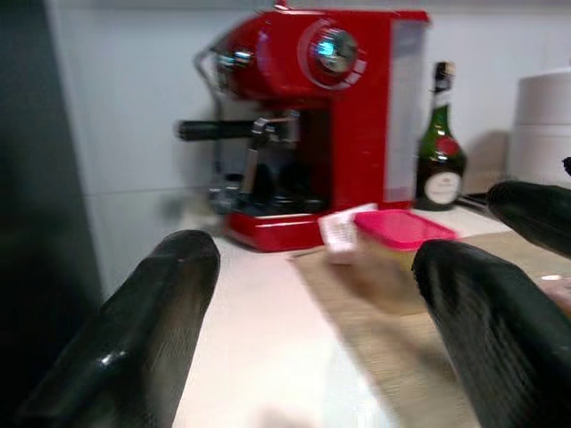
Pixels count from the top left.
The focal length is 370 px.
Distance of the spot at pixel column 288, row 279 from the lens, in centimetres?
Approx. 37.2 cm

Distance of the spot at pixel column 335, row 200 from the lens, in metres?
Approx. 0.455 m

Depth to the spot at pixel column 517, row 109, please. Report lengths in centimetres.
Approx. 57.1 cm

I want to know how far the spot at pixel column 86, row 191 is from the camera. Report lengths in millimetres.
Approx. 600 mm

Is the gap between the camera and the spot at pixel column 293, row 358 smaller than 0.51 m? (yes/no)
Yes

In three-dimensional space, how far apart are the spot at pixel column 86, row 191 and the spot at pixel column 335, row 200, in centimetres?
Approx. 42.0 cm

